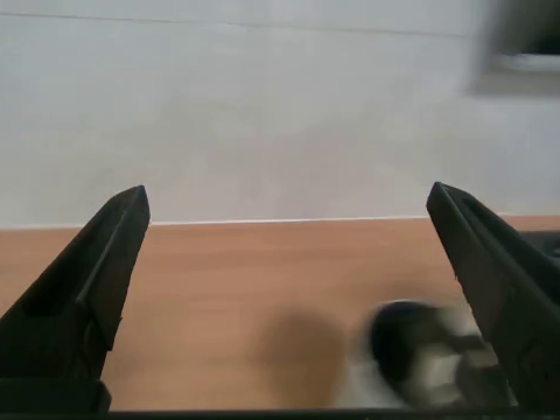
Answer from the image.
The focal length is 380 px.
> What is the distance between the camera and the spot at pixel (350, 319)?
0.651 m
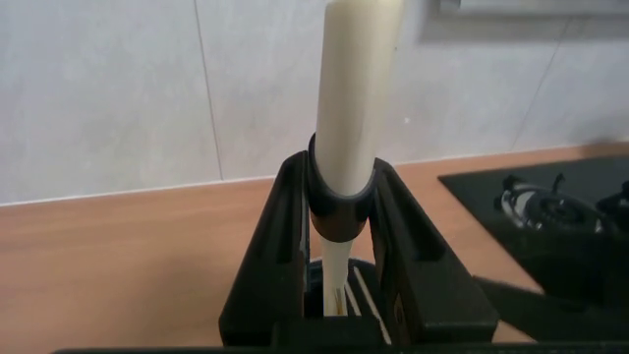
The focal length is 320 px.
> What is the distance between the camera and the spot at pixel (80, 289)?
0.475 m
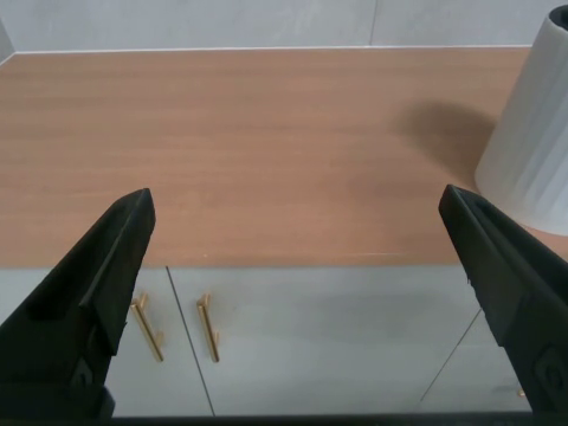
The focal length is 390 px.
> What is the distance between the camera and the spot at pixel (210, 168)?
0.524 m
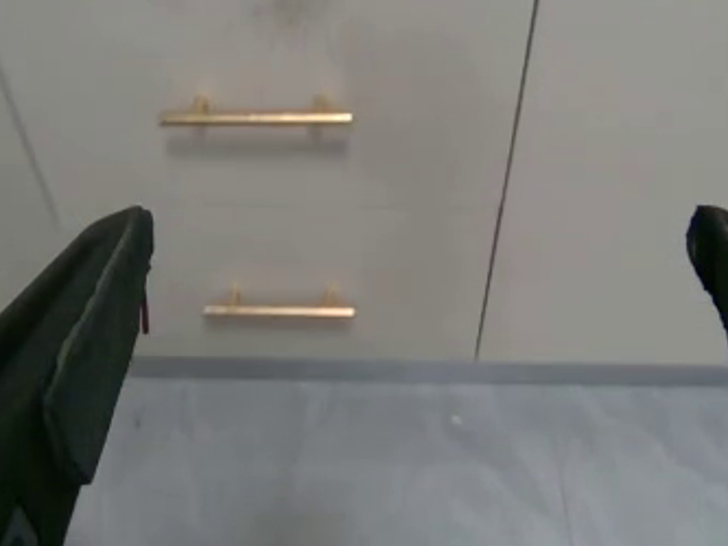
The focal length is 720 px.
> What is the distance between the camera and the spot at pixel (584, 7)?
0.496 m
